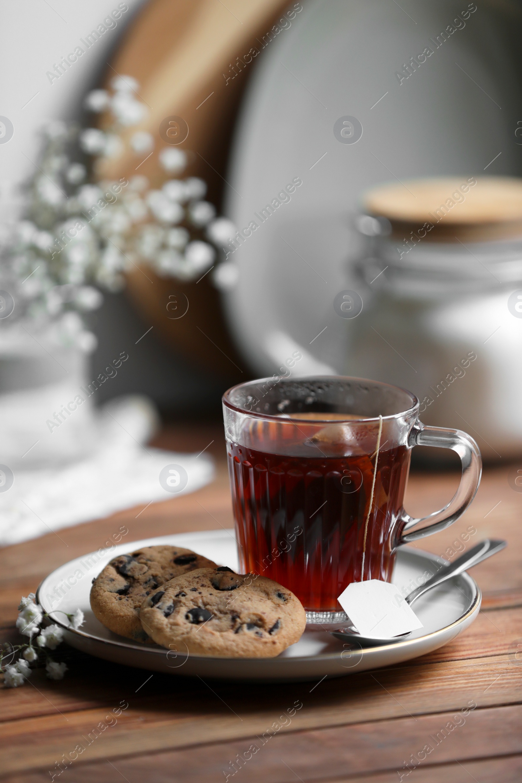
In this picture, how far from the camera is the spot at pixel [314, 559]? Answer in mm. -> Roughly 489mm from the viewpoint.
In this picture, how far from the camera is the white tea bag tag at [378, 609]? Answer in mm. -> Roughly 469mm from the viewpoint.
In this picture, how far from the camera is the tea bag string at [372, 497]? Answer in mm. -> Roughly 488mm from the viewpoint.
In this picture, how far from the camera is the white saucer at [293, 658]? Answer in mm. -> Roughly 433mm from the viewpoint.
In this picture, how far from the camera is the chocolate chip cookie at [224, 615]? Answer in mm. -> Roughly 450mm from the viewpoint.
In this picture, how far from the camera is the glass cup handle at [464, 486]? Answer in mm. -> Roughly 505mm from the viewpoint.
